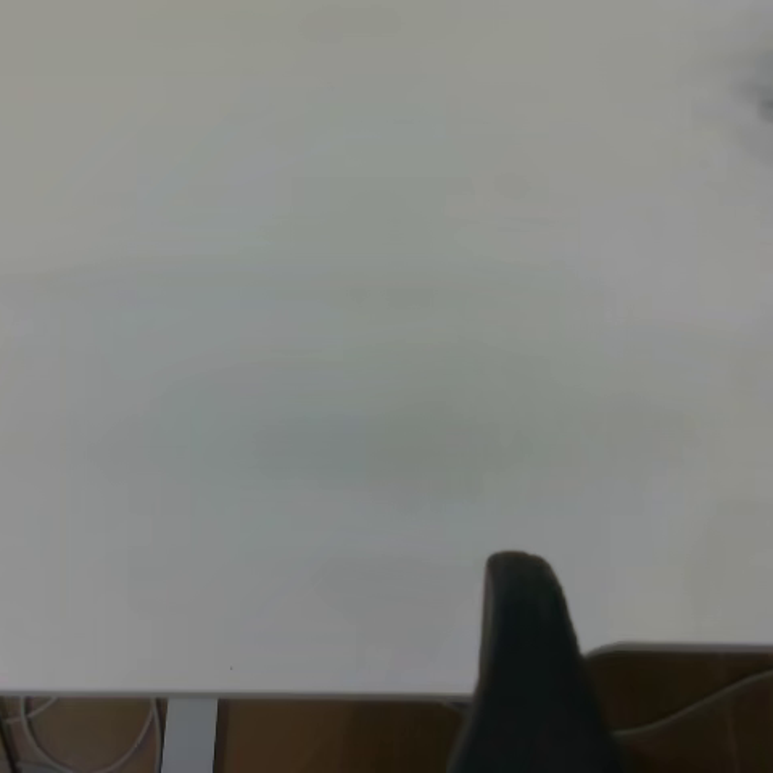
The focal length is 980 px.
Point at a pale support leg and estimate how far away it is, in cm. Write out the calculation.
Location: (190, 725)
Endpoints: (165, 734), (215, 737)
Size in the image = √((215 - 165)² + (737 - 734)²) = 50 px
True size ≈ 6.2 cm
Depth = focal length · true size / size in the image = 980 · 6.2 / 50 = 121.5 cm
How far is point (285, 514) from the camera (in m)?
0.48
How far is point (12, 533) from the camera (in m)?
0.48
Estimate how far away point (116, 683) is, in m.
0.45
